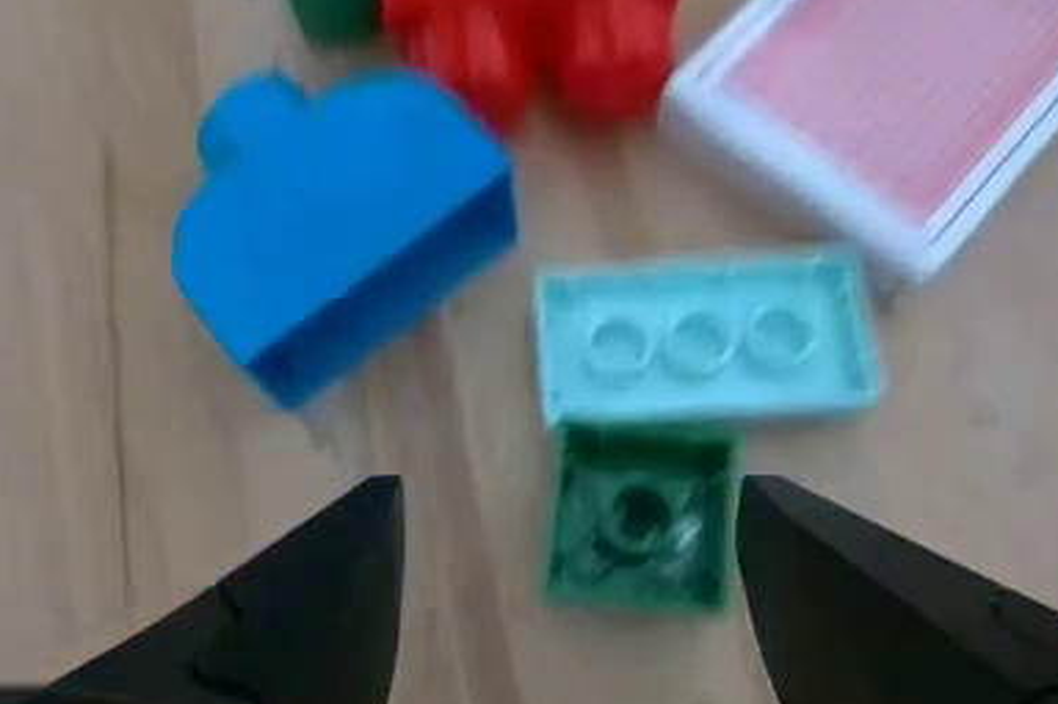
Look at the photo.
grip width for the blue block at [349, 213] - 0.06 m.
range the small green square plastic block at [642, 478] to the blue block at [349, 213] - 0.07 m.
